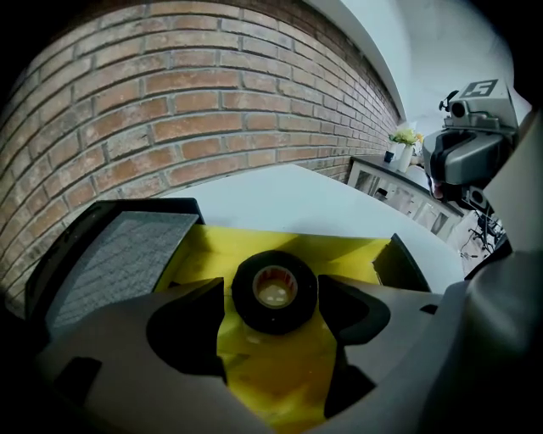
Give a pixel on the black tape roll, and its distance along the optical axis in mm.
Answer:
(274,292), 118 millimeters
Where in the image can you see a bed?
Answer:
This photo doesn't show any bed.
